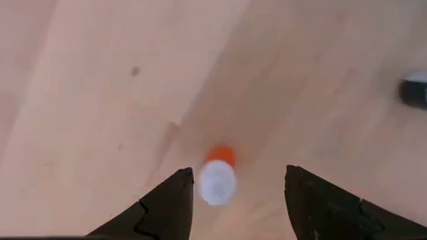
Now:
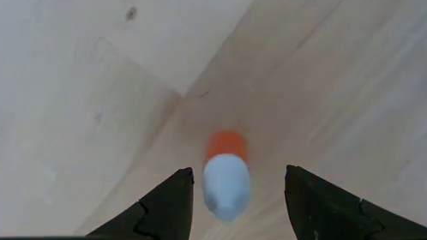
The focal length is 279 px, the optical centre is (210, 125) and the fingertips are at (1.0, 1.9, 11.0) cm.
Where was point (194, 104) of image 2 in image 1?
[188, 129]
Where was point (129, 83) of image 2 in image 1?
[139, 120]
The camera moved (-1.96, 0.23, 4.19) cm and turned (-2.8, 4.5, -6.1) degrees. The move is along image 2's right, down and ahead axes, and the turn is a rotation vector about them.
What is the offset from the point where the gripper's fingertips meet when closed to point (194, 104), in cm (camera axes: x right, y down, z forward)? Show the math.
In image 1: (188, 129)
Lens distortion: small
Without the rotation = (188, 129) rotated by (2.8, -4.5, 6.1) degrees = (166, 112)
Parallax in x = 166 - 194 = -28 px
Pixels from centre = 166 - 210 = -44 px
Depth = (focal length × move right - pixels from centre × move ahead) / parallax = (279 × (-1.96) - (-44) × 4.19) / (-28) = (-546.84 - (-184.36)) / (-28) = -362.48 / (-28) = 12.9 cm
Right of the camera = (x - centre x) × depth / focal length = (194 - 210) × 12.9 / 279 = -0.7 cm
Down from the camera = (y - centre y) × depth / focal length = (104 - 125) × 12.9 / 279 = -1.0 cm
Offset = (right, down, depth) - fingertips = (-0.7, -1.0, 12.9) - (1.0, 1.9, 11.0) = (-1.7, -2.9, 1.9) cm
Between the fingers? no
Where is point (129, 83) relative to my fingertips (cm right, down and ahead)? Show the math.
In image 1: (139, 120)
Lens distortion: small
Without the rotation = (139, 120) rotated by (2.8, -4.5, 6.1) degrees = (117, 97)
Parallax in y = 97 - 83 = 14 px
Pixels from centre = 97 - 125 = -28 px
Depth = (focal length × move down - pixels from centre × move ahead) / parallax = (279 × 0.23 - (-28) × 4.19) / 14 = (64.17 - (-117.32)) / 14 = 181.49 / 14 = 13.0 cm
Right of the camera = (x - centre x) × depth / focal length = (129 - 210) × 13.0 / 279 = -3.8 cm
Down from the camera = (y - centre y) × depth / focal length = (83 - 125) × 13.0 / 279 = -2.0 cm
Offset = (right, down, depth) - fingertips = (-3.8, -2.0, 13.0) - (1.0, 1.9, 11.0) = (-4.8, -3.9, 2.0) cm
Between the fingers? no
